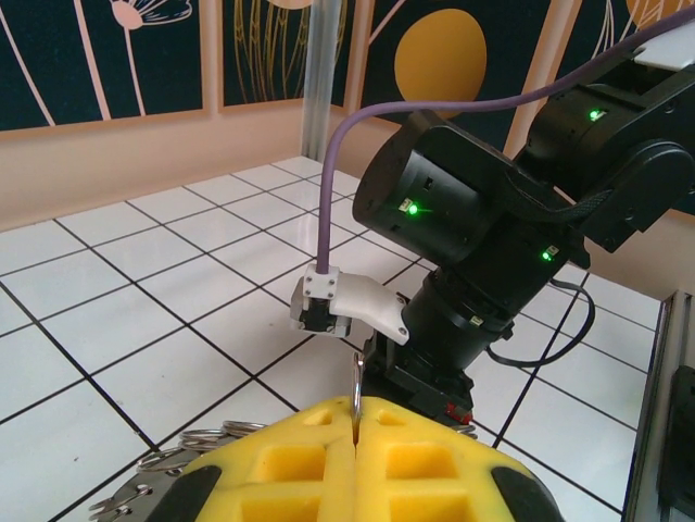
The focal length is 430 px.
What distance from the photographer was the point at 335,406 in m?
0.085

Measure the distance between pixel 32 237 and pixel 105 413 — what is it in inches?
12.54

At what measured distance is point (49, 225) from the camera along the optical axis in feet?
1.848

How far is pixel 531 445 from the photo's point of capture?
14.45 inches

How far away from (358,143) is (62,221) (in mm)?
565

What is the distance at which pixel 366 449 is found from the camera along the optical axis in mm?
69

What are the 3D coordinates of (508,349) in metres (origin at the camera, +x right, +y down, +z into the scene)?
(0.180, 0.095, 0.471)

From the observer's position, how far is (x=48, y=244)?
0.527 metres

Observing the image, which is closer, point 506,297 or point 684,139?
point 684,139

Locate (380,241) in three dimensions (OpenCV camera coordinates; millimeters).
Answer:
(52, -32, 642)

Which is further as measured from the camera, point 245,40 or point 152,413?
point 245,40

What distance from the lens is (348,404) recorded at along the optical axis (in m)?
0.086

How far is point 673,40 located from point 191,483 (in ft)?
0.937

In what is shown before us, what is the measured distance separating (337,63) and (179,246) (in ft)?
1.762

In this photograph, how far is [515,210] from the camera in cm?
21.7

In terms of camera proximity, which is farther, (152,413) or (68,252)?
(68,252)

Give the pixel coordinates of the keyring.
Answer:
(356, 383)

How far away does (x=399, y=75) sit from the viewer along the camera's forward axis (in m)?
0.804
